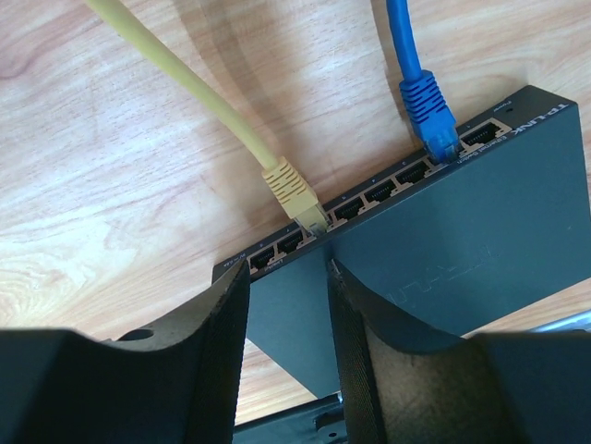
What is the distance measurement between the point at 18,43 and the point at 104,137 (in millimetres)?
37

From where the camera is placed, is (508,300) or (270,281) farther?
(508,300)

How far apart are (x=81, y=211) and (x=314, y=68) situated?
11.1 centimetres

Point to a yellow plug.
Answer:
(294, 192)

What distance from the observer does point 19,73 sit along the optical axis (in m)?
0.119

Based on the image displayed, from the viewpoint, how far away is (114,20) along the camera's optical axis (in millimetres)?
91

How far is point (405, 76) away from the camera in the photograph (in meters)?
0.122

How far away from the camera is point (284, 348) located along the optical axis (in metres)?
0.176

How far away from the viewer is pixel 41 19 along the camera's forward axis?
0.364 ft

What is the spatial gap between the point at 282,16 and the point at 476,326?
0.169 metres

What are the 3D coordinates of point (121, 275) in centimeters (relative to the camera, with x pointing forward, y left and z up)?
(17.1, 8.2, -2.6)

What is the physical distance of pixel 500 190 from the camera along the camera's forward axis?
0.446 feet

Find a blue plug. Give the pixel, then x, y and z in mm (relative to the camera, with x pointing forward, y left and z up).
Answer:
(429, 111), at (126, -49, 38)

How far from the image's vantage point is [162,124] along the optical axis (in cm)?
13.4

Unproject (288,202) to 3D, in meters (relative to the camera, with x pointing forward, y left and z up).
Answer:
(0.140, 0.001, 0.007)

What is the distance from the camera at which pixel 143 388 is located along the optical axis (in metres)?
0.050

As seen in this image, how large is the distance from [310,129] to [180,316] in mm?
88

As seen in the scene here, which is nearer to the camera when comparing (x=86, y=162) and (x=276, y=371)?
(x=86, y=162)

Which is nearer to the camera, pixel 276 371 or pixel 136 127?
pixel 136 127
